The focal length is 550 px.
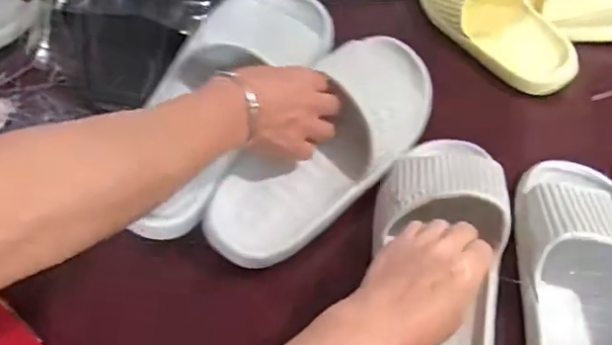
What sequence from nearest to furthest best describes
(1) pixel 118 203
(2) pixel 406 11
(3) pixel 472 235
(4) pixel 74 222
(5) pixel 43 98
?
(4) pixel 74 222 → (1) pixel 118 203 → (3) pixel 472 235 → (5) pixel 43 98 → (2) pixel 406 11

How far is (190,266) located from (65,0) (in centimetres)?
36.8

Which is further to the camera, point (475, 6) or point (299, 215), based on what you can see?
point (475, 6)

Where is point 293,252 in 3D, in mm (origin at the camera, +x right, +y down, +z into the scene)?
(-10, 69, 468)

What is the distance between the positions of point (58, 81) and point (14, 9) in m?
0.154

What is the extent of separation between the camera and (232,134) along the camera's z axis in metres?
0.400

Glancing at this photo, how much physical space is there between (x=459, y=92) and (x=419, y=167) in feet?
0.622

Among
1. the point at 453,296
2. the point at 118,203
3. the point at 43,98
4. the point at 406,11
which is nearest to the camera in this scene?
the point at 118,203

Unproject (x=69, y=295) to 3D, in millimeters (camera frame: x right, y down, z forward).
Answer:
(-189, 98, 445)

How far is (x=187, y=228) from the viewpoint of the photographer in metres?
0.474

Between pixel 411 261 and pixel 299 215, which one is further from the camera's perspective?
pixel 299 215

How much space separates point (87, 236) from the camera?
0.275 metres

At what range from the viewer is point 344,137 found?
19.23 inches

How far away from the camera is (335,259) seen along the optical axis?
1.564 feet

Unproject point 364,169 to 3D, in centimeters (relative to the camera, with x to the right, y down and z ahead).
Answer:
(5.2, -0.2, 48.4)

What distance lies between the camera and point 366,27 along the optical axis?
68.9 cm

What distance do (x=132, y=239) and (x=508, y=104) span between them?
1.493ft

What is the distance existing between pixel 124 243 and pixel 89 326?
72 millimetres

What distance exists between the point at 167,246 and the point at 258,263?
7.9 cm

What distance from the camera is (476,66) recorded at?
65.1 cm

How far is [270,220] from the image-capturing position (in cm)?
47.1

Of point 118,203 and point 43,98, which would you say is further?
point 43,98

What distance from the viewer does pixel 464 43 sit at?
2.139 ft
